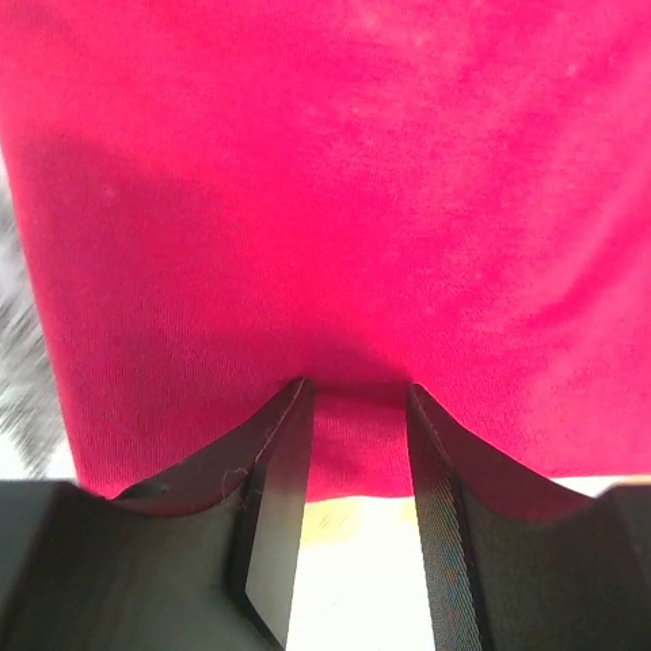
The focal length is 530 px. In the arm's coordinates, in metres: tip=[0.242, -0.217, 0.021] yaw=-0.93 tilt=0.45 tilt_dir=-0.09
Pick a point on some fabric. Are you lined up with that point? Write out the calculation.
Fabric: at (510, 206)
Where the gripper would land: (354, 394)
Error right in the image ≈ 0.040 m
Error up in the image ≈ 0.050 m
Image right, in the arm's axes = (cos(yaw), sin(yaw)) = (cos(-0.93), sin(-0.93)) = (0.598, -0.802)
Image up, in the arm's axes = (-sin(yaw), cos(yaw)) = (0.802, 0.598)
Move = error right × image right + error up × image up = 0.040 × (0.598, -0.802) + 0.050 × (0.802, 0.598) = (0.064, -0.002) m
Target = tip + move = (0.242, -0.217) + (0.064, -0.002) = (0.306, -0.219) m
Distance to move = √(0.064² + (-0.002)²) = 0.064 m
Lined up (within 0.02 m)? 0.064 ≥ 0.02, so no
